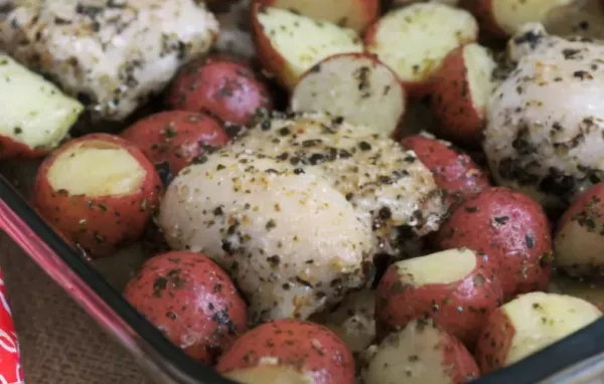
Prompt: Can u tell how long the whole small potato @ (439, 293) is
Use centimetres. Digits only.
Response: 4.2

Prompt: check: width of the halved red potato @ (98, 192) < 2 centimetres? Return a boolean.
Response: False

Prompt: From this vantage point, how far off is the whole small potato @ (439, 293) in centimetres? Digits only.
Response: 36.9

